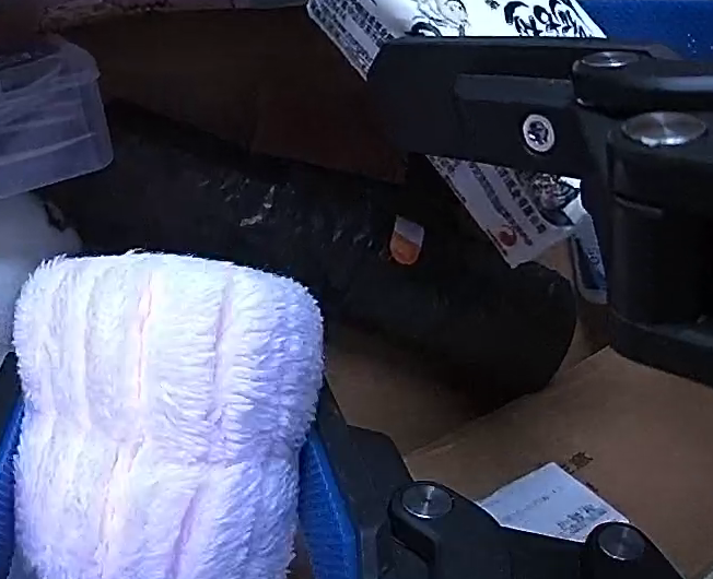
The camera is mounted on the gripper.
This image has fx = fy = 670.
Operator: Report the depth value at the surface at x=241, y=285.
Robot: approximately 10.0 centimeters
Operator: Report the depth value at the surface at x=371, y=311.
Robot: approximately 17.5 centimeters
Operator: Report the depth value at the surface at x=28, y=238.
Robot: approximately 13.3 centimeters
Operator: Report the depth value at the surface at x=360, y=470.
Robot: approximately 9.4 centimeters
